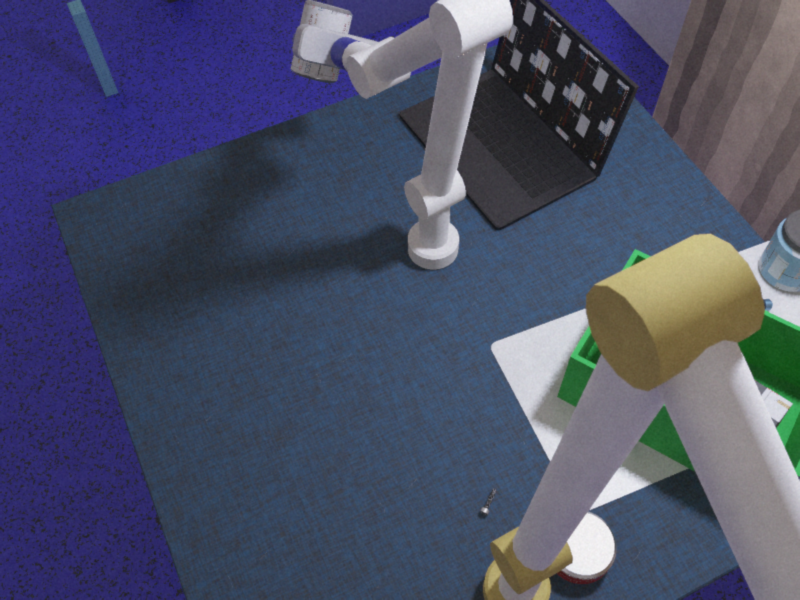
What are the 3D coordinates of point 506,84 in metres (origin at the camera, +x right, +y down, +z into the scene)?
(0.190, -0.385, 1.494)

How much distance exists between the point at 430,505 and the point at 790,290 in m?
0.64

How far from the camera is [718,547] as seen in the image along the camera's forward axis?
106.4cm

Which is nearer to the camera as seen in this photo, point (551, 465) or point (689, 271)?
point (689, 271)

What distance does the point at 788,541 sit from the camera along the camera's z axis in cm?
42.8

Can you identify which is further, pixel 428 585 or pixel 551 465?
pixel 428 585

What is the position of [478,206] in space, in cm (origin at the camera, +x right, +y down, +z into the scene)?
(12.7, -15.1, 135.0)

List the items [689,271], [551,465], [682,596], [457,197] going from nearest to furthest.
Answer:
[689,271]
[551,465]
[682,596]
[457,197]

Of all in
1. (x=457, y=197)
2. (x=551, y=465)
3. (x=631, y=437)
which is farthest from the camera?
(x=457, y=197)

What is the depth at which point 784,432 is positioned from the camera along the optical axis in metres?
1.14

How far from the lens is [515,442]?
45.04 inches

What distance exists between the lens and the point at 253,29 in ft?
8.59

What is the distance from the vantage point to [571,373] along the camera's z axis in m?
1.11

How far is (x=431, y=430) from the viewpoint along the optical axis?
3.791ft

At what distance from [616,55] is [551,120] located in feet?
4.12

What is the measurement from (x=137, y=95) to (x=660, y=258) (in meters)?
2.31

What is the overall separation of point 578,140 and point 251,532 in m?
0.80

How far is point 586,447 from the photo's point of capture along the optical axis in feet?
1.86

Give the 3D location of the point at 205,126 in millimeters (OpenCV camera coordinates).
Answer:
(-558, -498, 2401)

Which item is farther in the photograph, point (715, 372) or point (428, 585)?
point (428, 585)

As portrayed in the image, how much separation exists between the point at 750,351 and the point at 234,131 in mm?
1645

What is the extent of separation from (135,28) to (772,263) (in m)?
2.12

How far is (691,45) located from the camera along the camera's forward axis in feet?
5.92
